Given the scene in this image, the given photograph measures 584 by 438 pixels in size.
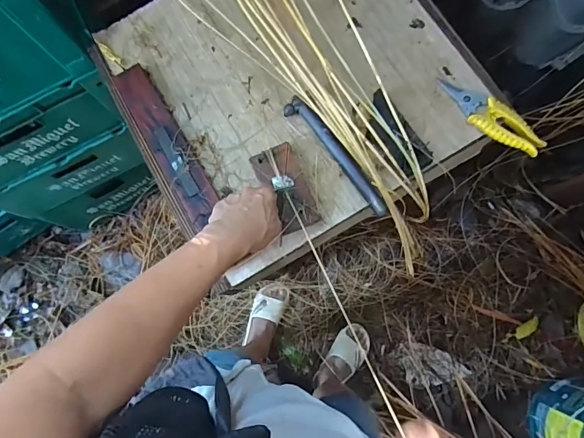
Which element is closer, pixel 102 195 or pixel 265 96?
pixel 265 96

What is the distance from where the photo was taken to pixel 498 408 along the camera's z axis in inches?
46.25

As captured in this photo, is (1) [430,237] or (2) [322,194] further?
(1) [430,237]

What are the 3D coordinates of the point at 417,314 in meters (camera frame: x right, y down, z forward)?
(0.394, 0.301, 1.226)

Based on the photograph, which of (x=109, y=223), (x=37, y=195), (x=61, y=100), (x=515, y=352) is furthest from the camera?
(x=109, y=223)

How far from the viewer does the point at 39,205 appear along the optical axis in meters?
1.034

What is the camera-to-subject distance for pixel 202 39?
0.621 m

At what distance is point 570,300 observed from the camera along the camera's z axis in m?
1.199

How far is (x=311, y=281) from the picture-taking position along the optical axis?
1275 millimetres

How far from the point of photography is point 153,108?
59.5 cm

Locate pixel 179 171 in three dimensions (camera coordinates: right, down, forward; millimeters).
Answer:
(-165, -69, 563)

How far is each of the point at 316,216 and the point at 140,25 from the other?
435 millimetres

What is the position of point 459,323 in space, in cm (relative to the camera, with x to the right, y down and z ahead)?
(52.3, 32.5, 121.7)

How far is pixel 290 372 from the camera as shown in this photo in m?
1.234

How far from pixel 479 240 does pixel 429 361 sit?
415 millimetres

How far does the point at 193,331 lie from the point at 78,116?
75.6cm

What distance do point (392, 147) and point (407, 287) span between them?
80.7 cm

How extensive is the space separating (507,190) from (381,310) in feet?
1.845

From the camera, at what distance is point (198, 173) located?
0.560 meters

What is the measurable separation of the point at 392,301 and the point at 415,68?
0.837m

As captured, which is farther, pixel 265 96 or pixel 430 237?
pixel 430 237

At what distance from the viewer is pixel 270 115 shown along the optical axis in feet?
1.944

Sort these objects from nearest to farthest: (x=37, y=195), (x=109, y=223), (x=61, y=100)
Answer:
1. (x=61, y=100)
2. (x=37, y=195)
3. (x=109, y=223)
